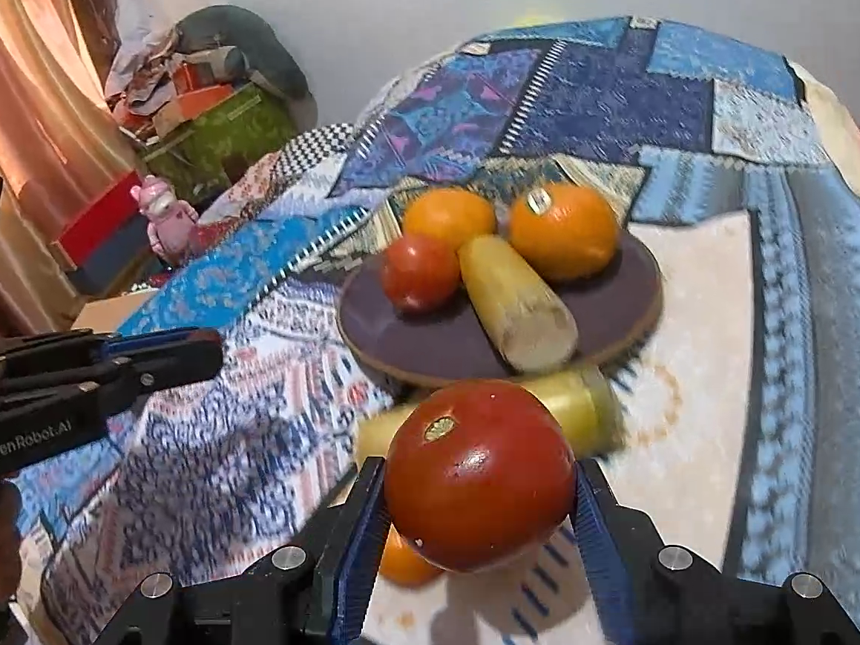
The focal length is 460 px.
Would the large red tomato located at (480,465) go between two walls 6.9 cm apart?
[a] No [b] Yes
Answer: [b]
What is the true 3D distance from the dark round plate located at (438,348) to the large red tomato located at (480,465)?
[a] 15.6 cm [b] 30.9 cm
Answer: [a]
